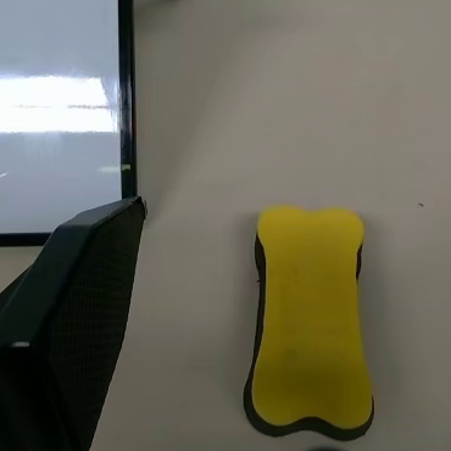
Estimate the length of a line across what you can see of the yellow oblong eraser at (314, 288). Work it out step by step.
Physical size ≈ 7.2 cm
Endpoints: (307, 429), (318, 211)
Apparent size = √((318 − 307)² + (429 − 211)²) = 218 px
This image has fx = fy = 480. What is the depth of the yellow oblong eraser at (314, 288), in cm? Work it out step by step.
Distance = focal length × physical size ÷ apparent size = 480 × 7.2 ÷ 218 = 15.9 cm
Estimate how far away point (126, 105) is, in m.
0.186
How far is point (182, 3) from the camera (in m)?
0.240
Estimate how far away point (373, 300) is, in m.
0.177
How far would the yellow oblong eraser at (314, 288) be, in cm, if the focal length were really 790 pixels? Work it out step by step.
Distance = focal length × physical size ÷ apparent size = 790 × 7.2 ÷ 218 = 26.1 cm
